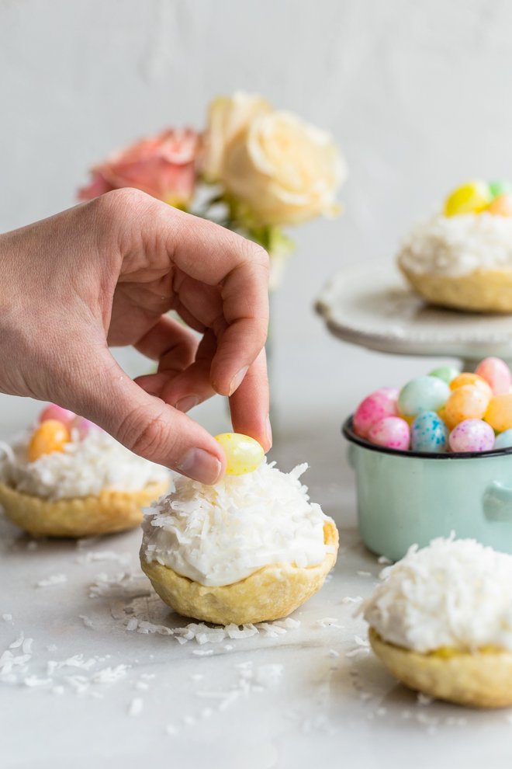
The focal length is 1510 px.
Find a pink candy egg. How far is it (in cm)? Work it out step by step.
Location: (375, 409)
Edge pixels: (354, 430), (396, 389)
Span in pixels = √((396 − 354)² + (430 − 389)²) = 59 px
Actual span ≈ 2.3 cm
Depth = focal length × actual span ÷ span in pixels = 1510 × 2.3 ÷ 59 = 58.9 cm
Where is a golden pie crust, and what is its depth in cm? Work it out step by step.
Location: (246, 592)
Edge pixels: (164, 600), (326, 575)
Span in pixels = √((326 − 164)² + (600 − 575)²) = 164 px
Actual span ≈ 5.8 cm
Depth = focal length × actual span ÷ span in pixels = 1510 × 5.8 ÷ 164 = 53.4 cm
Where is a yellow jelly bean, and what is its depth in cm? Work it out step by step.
Location: (468, 199)
Edge pixels: (444, 209), (489, 190)
Span in pixels = √((489 − 444)² + (209 − 190)²) = 49 px
Actual span ≈ 2.3 cm
Depth = focal length × actual span ÷ span in pixels = 1510 × 2.3 ÷ 49 = 70.9 cm
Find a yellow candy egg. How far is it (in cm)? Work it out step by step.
Location: (240, 453)
Edge pixels: (221, 433), (255, 469)
Span in pixels = √((255 − 221)² + (469 − 433)²) = 50 px
Actual span ≈ 1.8 cm
Depth = focal length × actual span ÷ span in pixels = 1510 × 1.8 ÷ 50 = 54.4 cm
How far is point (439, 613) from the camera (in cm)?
48.0
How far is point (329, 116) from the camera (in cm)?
95.5
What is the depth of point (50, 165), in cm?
93.4
